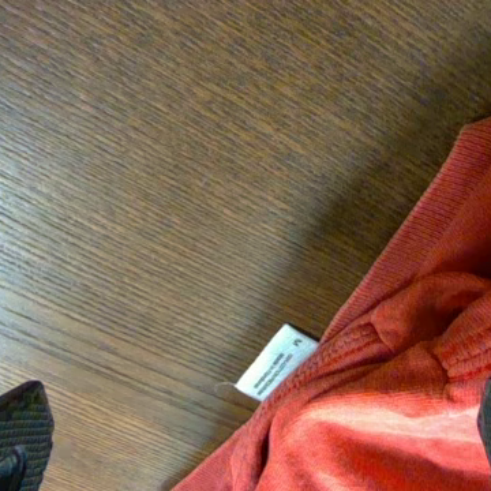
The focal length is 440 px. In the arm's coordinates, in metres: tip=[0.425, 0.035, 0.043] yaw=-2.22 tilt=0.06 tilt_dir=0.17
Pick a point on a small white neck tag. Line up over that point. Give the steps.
Small white neck tag: pixel (289, 348)
Spot straight below the gripper: (274, 286)
Gap right in the picture ≈ 0.006 m
Gap up in the picture ≈ -0.024 m
Picture right, in the arm's axes = (cos(yaw), sin(yaw)) = (cos(-2.22), sin(-2.22)) = (-0.605, -0.797)
Picture up, in the arm's axes = (-sin(yaw), cos(yaw)) = (0.797, -0.605)
Move = gap right × picture right + gap up × picture up = 0.006 × (-0.605, -0.797) + (-0.024) × (0.797, -0.605) = (-0.023, 0.010) m
Goal = tip + move = (0.425, 0.035) + (-0.023, 0.010) = (0.402, 0.045) m
Distance to move = √((-0.023)² + 0.010²) = 0.025 m
Lined up before the move (within 0.02 m)? 0.025 ≥ 0.02, so no
